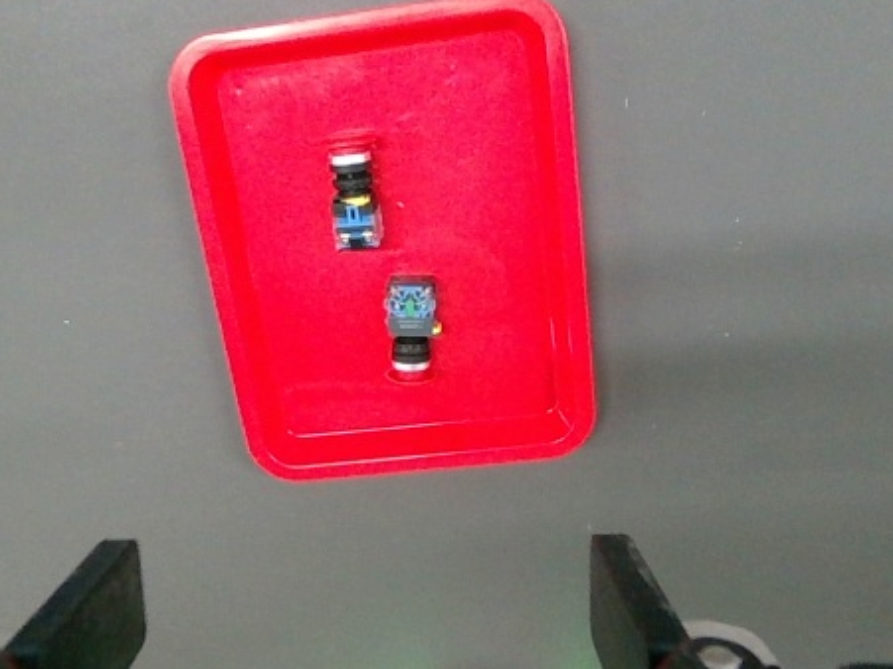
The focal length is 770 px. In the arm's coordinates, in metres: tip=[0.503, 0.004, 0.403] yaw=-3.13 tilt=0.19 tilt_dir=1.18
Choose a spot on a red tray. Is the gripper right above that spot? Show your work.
Red tray: pixel (274, 309)
Going straight down, the gripper lands at: (445, 235)
Gap right in the picture ≈ -0.130 m
Gap up in the picture ≈ -0.056 m
Picture right, in the arm's axes = (cos(yaw), sin(yaw)) = (cos(-3.13), sin(-3.13)) = (-1.000, -0.012)
Picture up, in the arm's axes = (-sin(yaw), cos(yaw)) = (0.012, -1.000)
Move = gap right * picture right + gap up * picture up = -0.130 * (-1.000, -0.012) + (-0.056) * (0.012, -1.000) = (0.129, 0.058) m
New position = tip + move = (0.503, 0.004) + (0.129, 0.058) = (0.632, 0.062) m
Length of the move = sqrt(0.129^2 + 0.058^2) = 0.141 m
Lined up (within 0.02 m)? 0.141 >= 0.02, so no
